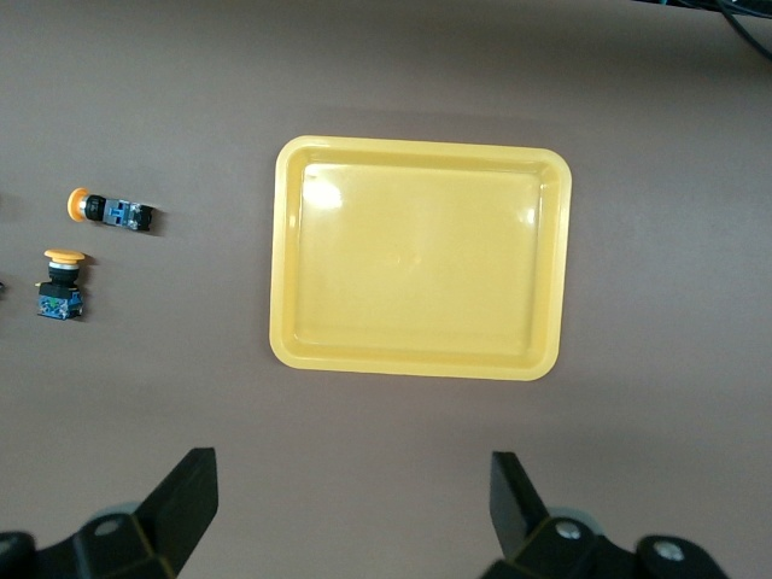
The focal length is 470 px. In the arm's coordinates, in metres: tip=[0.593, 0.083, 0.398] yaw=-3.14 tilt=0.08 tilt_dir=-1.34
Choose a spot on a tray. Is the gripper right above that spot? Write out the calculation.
Tray: at (419, 252)
Going straight down, the gripper lands at: (383, 329)
Offset right in the image ≈ 0.043 m
Offset up in the image ≈ 0.092 m
Image right, in the arm's axes = (cos(yaw), sin(yaw)) = (cos(-3.14), sin(-3.14)) = (-1.000, -0.002)
Image up, in the arm's axes = (-sin(yaw), cos(yaw)) = (0.002, -1.000)
Move = offset right · image right + offset up · image up = 0.043 · (-1.000, -0.002) + 0.092 · (0.002, -1.000) = (-0.043, -0.092) m
Target = tip + move = (0.593, 0.083) + (-0.043, -0.092) = (0.550, -0.009) m
Length of the move = √((-0.043)² + (-0.092)²) = 0.102 m
Lined up (within 0.02 m)? 0.102 ≥ 0.02, so no
